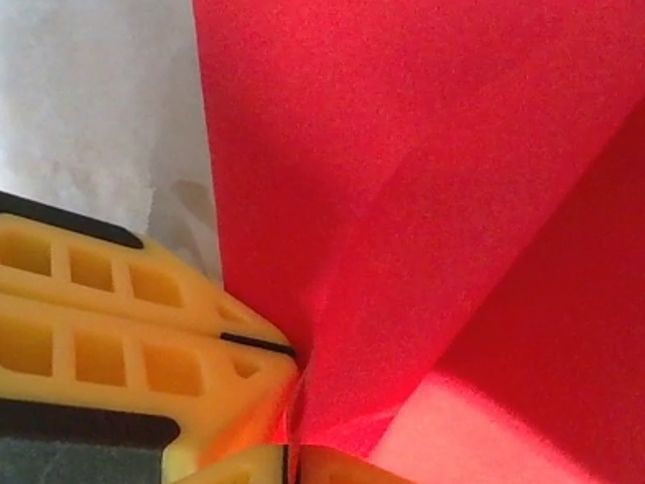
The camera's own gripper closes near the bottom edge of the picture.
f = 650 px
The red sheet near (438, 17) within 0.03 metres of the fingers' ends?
no
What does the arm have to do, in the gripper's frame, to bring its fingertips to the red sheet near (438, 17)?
0.019 metres right, then 0.061 metres up, then 0.020 metres forward
